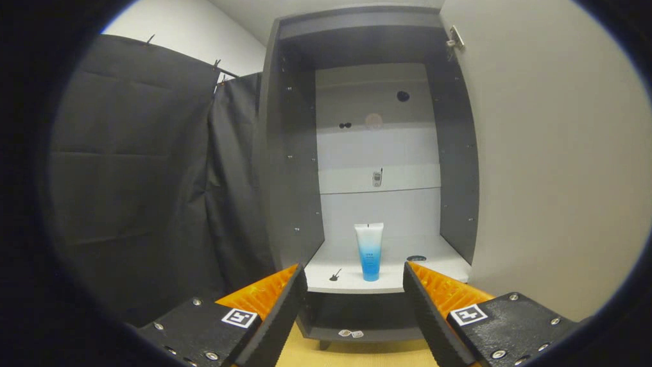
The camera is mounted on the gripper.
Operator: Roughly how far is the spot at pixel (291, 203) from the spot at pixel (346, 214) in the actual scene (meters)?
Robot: 0.230 m
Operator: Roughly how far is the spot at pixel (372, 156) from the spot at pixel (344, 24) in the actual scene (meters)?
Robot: 0.398 m
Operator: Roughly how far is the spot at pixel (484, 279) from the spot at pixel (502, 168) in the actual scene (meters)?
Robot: 0.197 m
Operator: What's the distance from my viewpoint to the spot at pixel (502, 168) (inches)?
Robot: 7.8 in
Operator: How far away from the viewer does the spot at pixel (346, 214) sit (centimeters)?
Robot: 58.4 cm
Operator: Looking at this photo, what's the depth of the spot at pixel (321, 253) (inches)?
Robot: 19.7 in
